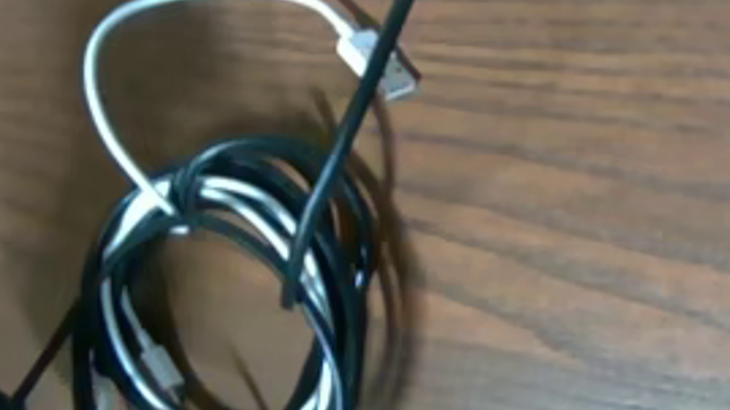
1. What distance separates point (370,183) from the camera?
about 29.7 cm
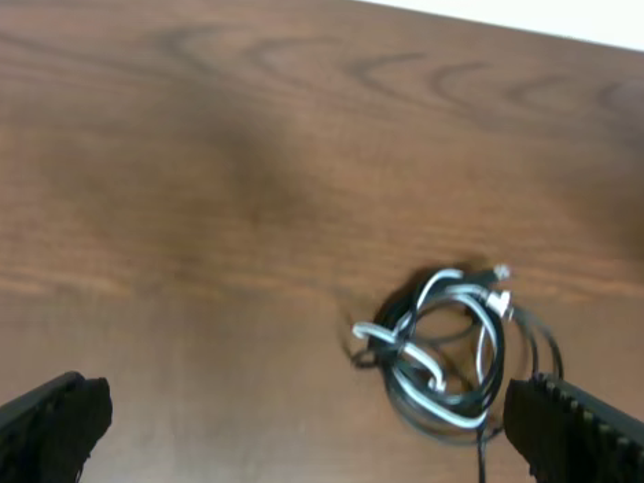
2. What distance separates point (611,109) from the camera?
about 57.3 cm
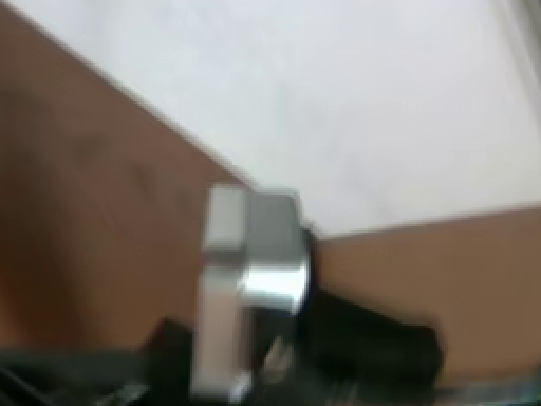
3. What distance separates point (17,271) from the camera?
about 52.8 cm
